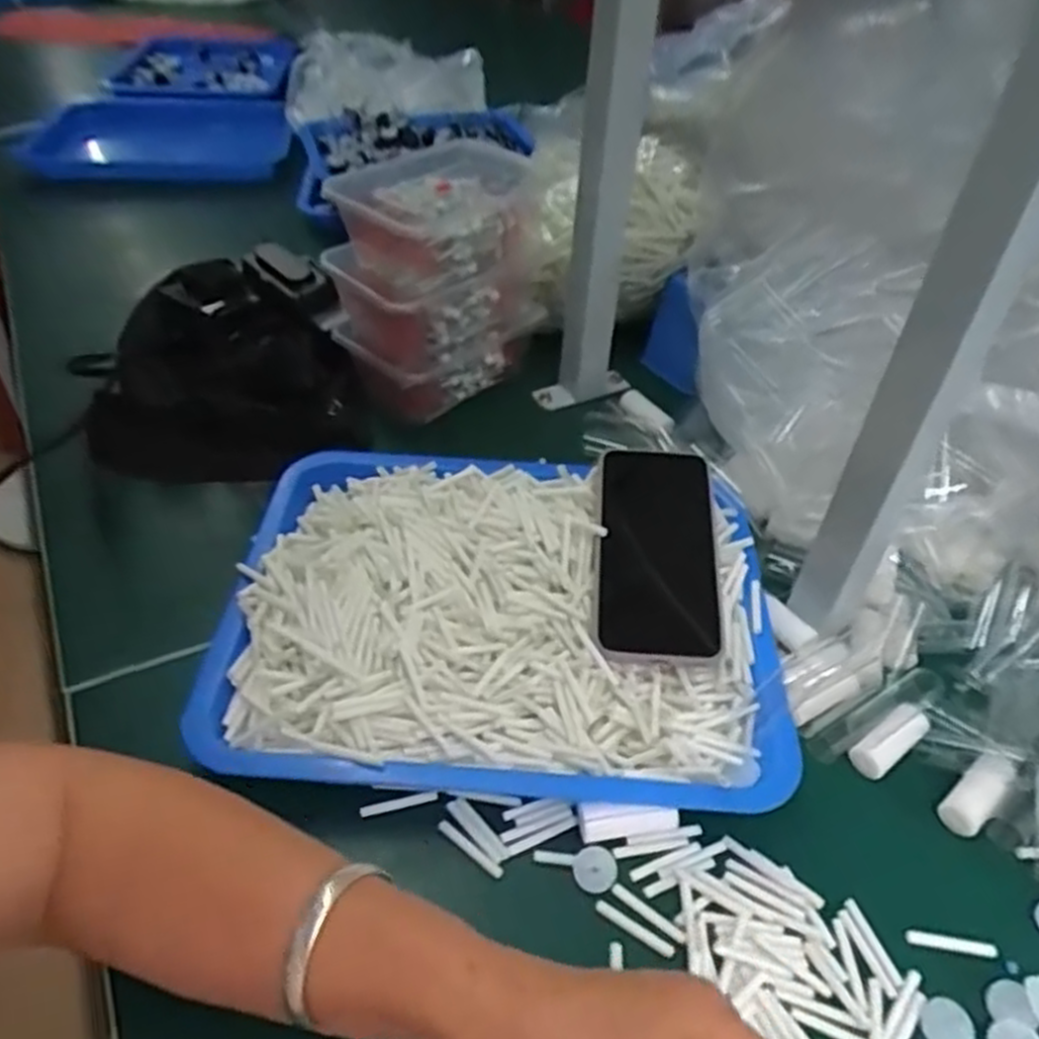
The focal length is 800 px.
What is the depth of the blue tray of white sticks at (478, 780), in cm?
48.5
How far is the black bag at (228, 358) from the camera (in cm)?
62.3
